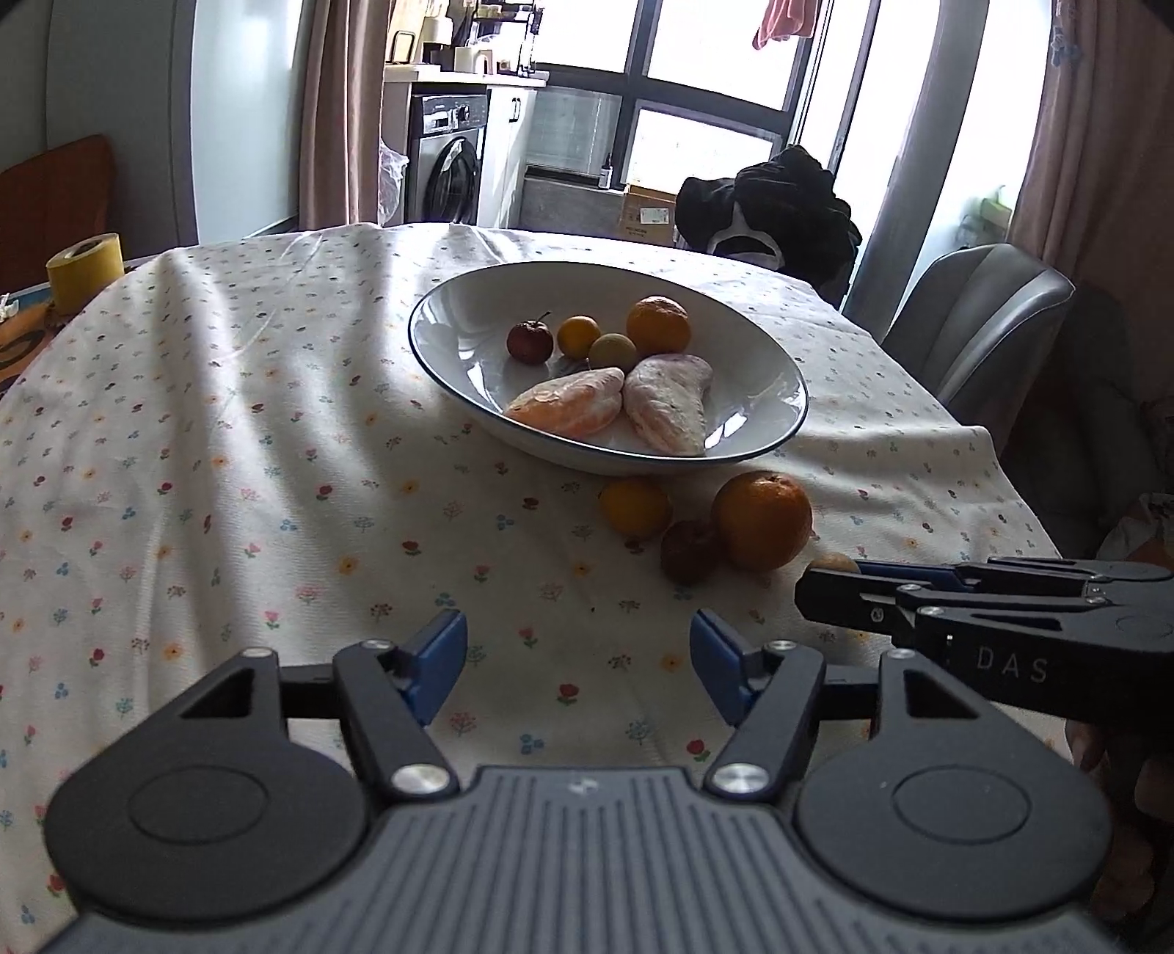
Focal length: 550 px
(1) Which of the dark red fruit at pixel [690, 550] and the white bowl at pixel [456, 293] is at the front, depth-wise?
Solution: The dark red fruit.
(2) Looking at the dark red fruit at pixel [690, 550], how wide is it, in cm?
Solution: 2.4 centimetres.
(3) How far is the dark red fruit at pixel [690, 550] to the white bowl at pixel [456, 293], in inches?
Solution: 7.7 inches.
